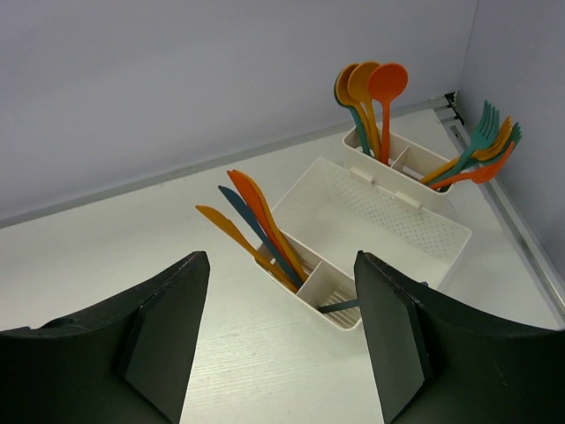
How far ahead, along the approach direction, is the wide perforated tray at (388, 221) from the gripper fingers?
=> ~20.3 cm
What lateral correction lines the TCP up with the wide perforated tray?
=> right by 14.0 cm
Determine whether the dark blue utensil is within 10 cm of the end-effector fingertips.
=> no
